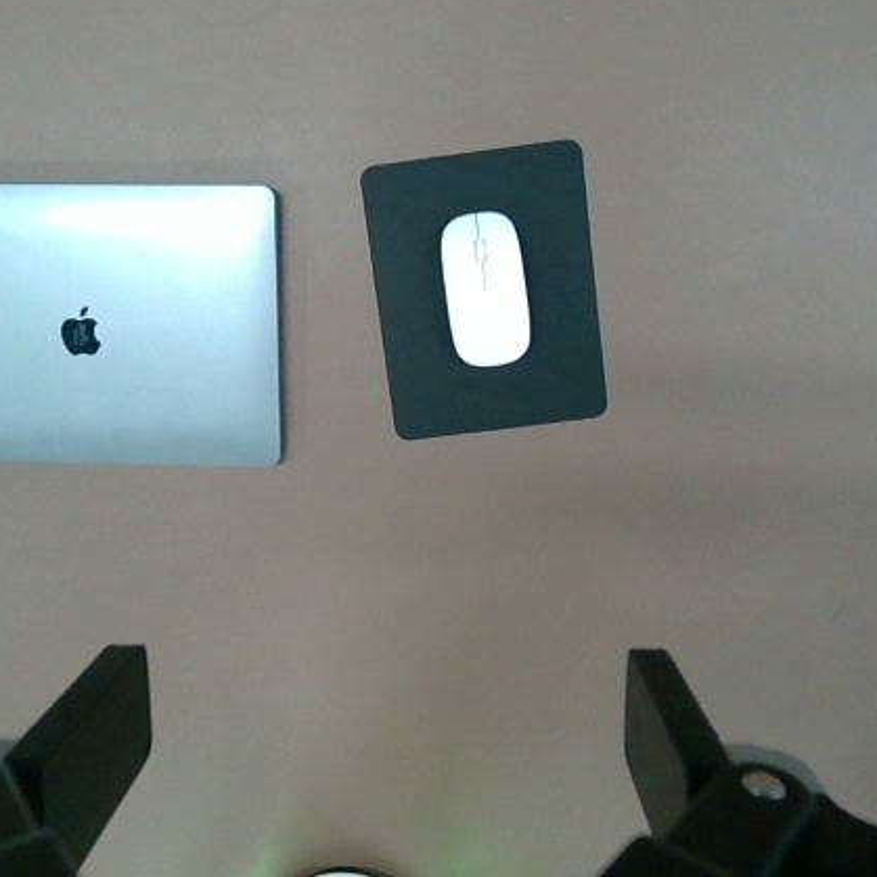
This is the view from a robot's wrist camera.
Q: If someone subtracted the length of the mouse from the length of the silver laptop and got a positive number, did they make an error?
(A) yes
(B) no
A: (B) no
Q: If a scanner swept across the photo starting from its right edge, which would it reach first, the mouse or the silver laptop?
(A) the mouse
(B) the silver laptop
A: (A) the mouse
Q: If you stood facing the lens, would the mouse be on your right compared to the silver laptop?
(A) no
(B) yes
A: (A) no
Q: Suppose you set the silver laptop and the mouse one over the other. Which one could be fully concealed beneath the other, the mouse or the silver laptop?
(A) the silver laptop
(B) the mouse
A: (B) the mouse
